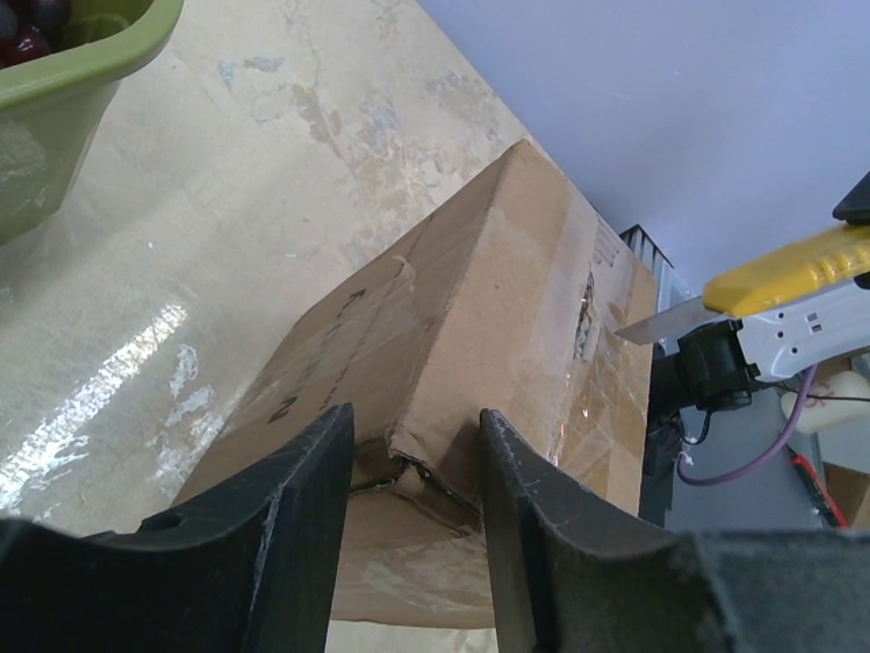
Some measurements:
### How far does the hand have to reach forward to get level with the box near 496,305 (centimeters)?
4.1

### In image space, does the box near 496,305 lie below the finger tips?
no

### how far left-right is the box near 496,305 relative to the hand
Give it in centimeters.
2.6 right

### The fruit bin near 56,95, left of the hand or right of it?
left

